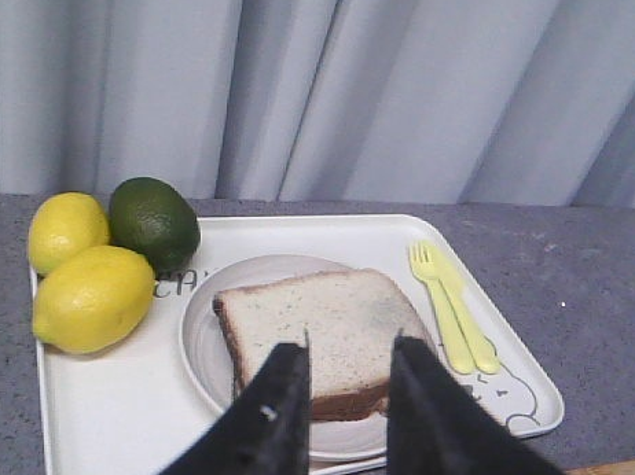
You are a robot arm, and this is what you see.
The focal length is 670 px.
Camera distance of the point at 495,455? No need to be exact. Maybe 8 cm.
How far from the camera would you say the point at 510,214 is? No need to be exact. Its depth is about 77 cm.
Between the point at 283,11 and the point at 510,214, how far is it? No need to be exact. Approximately 37 cm.
